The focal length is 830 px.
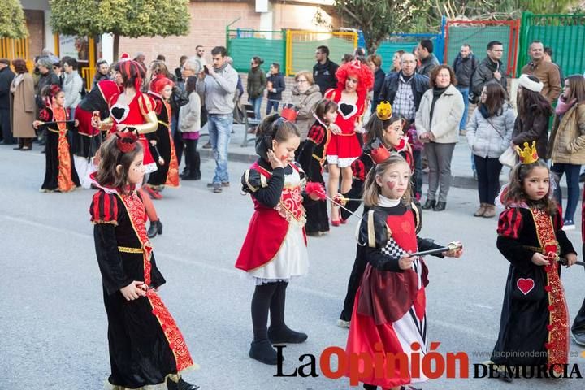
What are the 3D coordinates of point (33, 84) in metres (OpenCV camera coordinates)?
(-5.23, -2.24, 16.84)

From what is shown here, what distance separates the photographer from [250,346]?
5742 mm

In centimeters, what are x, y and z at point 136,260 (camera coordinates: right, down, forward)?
(-86, 36, 458)

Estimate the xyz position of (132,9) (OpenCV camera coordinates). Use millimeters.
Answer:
(-3338, -3881, 17406)

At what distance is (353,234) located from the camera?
30.9ft

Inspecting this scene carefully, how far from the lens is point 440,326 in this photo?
20.6 ft

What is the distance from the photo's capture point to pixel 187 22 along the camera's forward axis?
18.9 metres

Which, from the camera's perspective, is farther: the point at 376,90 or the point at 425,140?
the point at 376,90

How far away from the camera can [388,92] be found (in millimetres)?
12109

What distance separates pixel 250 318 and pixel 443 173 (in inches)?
199

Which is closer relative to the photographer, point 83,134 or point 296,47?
point 83,134

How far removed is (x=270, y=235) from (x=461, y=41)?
44.6 ft

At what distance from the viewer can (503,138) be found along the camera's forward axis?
10.1m

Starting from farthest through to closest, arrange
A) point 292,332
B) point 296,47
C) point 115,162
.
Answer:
point 296,47, point 292,332, point 115,162

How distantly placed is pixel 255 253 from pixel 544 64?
8.29 meters

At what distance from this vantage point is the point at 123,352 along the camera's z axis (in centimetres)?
462

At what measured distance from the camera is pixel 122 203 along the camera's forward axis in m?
4.51

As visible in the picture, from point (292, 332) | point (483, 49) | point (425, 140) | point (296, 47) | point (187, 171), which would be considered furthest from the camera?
point (296, 47)

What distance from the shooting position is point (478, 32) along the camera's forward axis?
17625mm

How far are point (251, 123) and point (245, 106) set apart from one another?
0.54 meters

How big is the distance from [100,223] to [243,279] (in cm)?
313

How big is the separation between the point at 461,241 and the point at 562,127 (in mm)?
1812

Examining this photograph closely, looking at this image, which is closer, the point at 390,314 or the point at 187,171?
the point at 390,314
